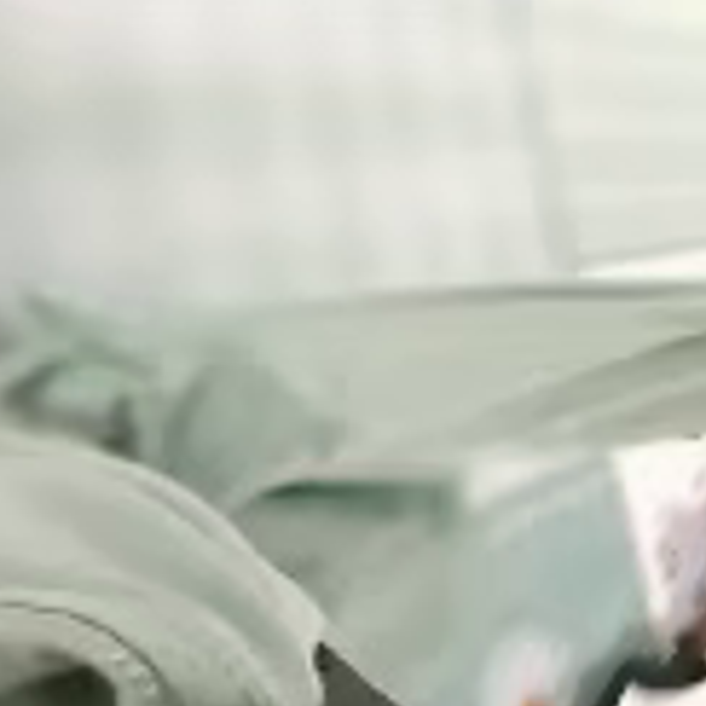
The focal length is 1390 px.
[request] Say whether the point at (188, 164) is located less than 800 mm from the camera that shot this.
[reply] yes
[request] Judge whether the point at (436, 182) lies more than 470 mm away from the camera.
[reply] yes
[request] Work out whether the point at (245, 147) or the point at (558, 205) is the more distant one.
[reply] point at (558, 205)
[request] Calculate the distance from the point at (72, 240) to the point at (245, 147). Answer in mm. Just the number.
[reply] 127
